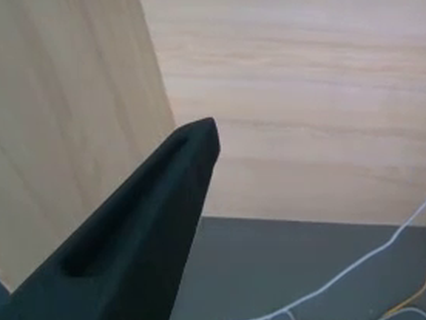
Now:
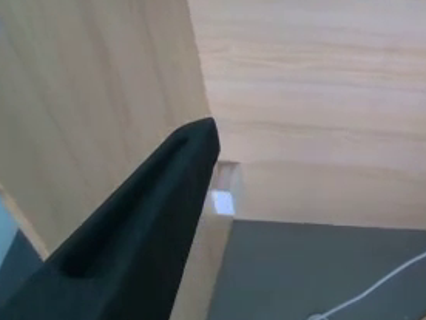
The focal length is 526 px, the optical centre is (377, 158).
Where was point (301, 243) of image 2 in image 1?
[269, 239]
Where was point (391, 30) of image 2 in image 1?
[342, 25]
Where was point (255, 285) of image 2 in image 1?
[221, 281]
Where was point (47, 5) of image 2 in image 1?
out of view
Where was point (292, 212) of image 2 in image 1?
[259, 209]
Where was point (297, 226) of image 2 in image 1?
[264, 222]
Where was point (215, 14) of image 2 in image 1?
[167, 12]
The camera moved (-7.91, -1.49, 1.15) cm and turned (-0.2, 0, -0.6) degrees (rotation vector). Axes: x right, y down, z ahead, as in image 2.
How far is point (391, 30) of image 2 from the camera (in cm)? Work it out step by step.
Match in image 1: (342, 25)
Lens distortion: small
Without the rotation = (342, 25) rotated by (0.2, 0, 0.6) degrees = (343, 23)
Parallax in x = 343 − 391 = -48 px
Pixels from centre = 343 − 377 = -34 px
Depth = (focal length × move right − pixels from centre × move ahead) ÷ parallax = (526 × (-7.91) − (-34) × 1.15) ÷ (-48) = (-4160.66 − (-39.1)) ÷ (-48) = -4121.56 ÷ (-48) = 85.9 cm
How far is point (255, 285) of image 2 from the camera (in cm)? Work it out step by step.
Match in image 1: (221, 281)
Lens distortion: small
Without the rotation = (221, 281) rotated by (0.2, 0, 0.6) degrees = (220, 277)
Parallax in x = 220 − 255 = -35 px
Pixels from centre = 220 − 377 = -157 px
Depth = (focal length × move right − pixels from centre × move ahead) ÷ parallax = (526 × (-7.91) − (-157) × 1.15) ÷ (-35) = (-4160.66 − (-180.55)) ÷ (-35) = -3980.11 ÷ (-35) = 113.7 cm
